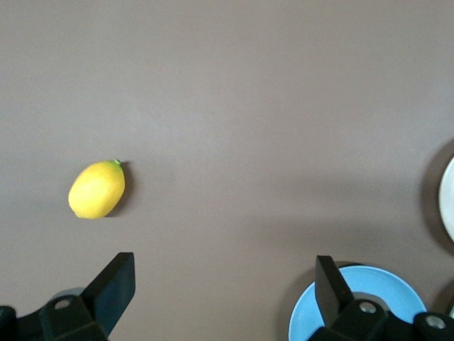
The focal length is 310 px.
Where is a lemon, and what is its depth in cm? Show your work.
Pixel: (97, 190)
Edge pixels: (75, 212), (121, 166)
Size in pixels = √((121 - 75)² + (212 - 166)²) = 65 px
Physical size ≈ 8.5 cm
Distance from the camera = focal length × physical size / size in pixels = 310 × 8.5 / 65 = 40.5 cm
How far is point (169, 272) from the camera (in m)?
0.456
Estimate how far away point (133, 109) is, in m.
0.461
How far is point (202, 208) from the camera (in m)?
0.456
